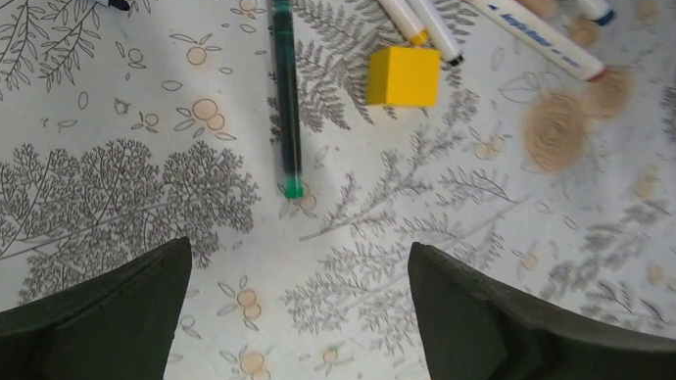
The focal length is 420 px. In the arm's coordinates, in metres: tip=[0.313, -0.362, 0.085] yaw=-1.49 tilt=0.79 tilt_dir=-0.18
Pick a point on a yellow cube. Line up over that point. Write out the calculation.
Yellow cube: at (403, 81)
Spot straight below the gripper: (265, 223)
Error right in the image ~ 0.058 m
Error up in the image ~ 0.068 m
Image right, in the arm's axes = (cos(yaw), sin(yaw)) = (cos(-1.49), sin(-1.49)) = (0.081, -0.997)
Image up, in the arm's axes = (-sin(yaw), cos(yaw)) = (0.997, 0.081)
Move = error right * image right + error up * image up = 0.058 * (0.081, -0.997) + 0.068 * (0.997, 0.081) = (0.072, -0.052) m
Goal = tip + move = (0.313, -0.362) + (0.072, -0.052) = (0.385, -0.414) m
Length of the move = sqrt(0.072**2 + (-0.052)**2) = 0.089 m
Already lined up (within 0.02 m)? 0.089 >= 0.02, so no
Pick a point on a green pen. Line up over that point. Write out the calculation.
Green pen: at (281, 0)
Spot straight below the gripper: (265, 223)
Error right in the image ~ 0.005 m
Error up in the image ~ 0.104 m
Image right, in the arm's axes = (cos(yaw), sin(yaw)) = (cos(-1.49), sin(-1.49)) = (0.081, -0.997)
Image up, in the arm's axes = (-sin(yaw), cos(yaw)) = (0.997, 0.081)
Move = error right * image right + error up * image up = 0.005 * (0.081, -0.997) + 0.104 * (0.997, 0.081) = (0.104, 0.003) m
Goal = tip + move = (0.313, -0.362) + (0.104, 0.003) = (0.417, -0.359) m
Length of the move = sqrt(0.104**2 + 0.003**2) = 0.104 m
Already lined up (within 0.02 m)? 0.104 >= 0.02, so no
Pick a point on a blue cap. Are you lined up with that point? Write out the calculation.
Blue cap: at (607, 16)
Spot straight below the gripper: (265, 223)
Error right in the image ~ 0.176 m
Error up in the image ~ 0.107 m
Image right, in the arm's axes = (cos(yaw), sin(yaw)) = (cos(-1.49), sin(-1.49)) = (0.081, -0.997)
Image up, in the arm's axes = (-sin(yaw), cos(yaw)) = (0.997, 0.081)
Move = error right * image right + error up * image up = 0.176 * (0.081, -0.997) + 0.107 * (0.997, 0.081) = (0.121, -0.167) m
Goal = tip + move = (0.313, -0.362) + (0.121, -0.167) = (0.434, -0.529) m
Length of the move = sqrt(0.121**2 + (-0.167)**2) = 0.206 m
Lined up (within 0.02 m)? 0.206 >= 0.02, so no
